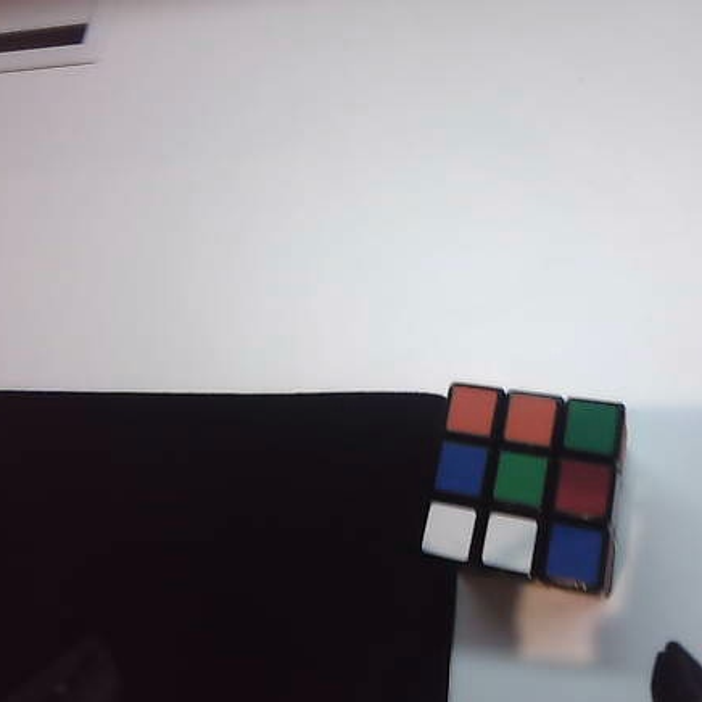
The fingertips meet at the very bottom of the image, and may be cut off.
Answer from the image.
Euclidean distance, fingertips → the cube at 528,485? In cm, please. Format: JSON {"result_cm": 13.6}
